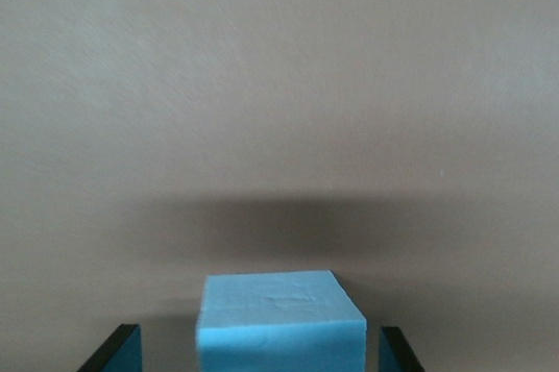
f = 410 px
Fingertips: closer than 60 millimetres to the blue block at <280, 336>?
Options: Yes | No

Yes

